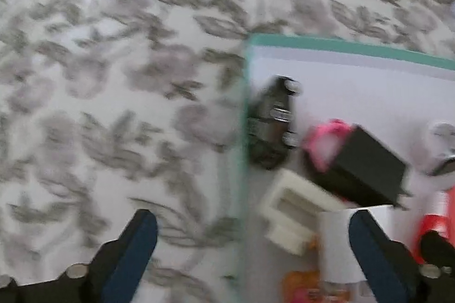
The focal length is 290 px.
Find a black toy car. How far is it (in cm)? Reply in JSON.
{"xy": [274, 138], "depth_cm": 19.2}
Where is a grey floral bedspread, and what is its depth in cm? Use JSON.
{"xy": [75, 93], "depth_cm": 24.6}
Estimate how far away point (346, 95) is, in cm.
24.9
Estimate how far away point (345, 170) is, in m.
0.165
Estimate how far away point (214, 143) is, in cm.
23.0
